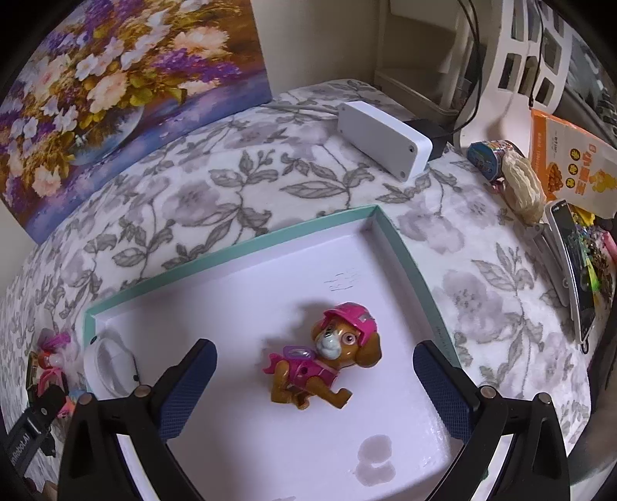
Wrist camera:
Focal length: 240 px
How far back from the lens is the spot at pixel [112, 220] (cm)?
The spot at pixel [112, 220] sits about 23.2 cm away.

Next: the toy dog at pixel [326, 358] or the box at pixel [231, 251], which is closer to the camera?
The toy dog is closer to the camera.

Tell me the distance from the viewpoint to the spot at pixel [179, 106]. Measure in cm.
The spot at pixel [179, 106] sits about 25.4 cm away.

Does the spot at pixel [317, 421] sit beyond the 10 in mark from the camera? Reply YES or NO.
NO

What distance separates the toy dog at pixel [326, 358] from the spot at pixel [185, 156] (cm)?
Close to 31.1 cm.

